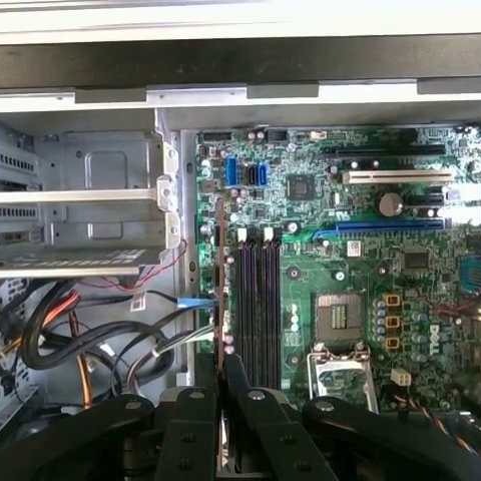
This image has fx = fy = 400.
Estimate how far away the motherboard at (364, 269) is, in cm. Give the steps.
Physical span ≈ 22.1 cm
Edge pixels: (199, 269), (458, 269)
Span in pixels = 458 - 199 = 259 px
Distance = focal length · physical span / span in pixels = 400 · 22.1 / 259 = 34.1 cm
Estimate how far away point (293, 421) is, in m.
0.10
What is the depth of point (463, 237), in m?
0.33
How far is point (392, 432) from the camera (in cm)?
9.3
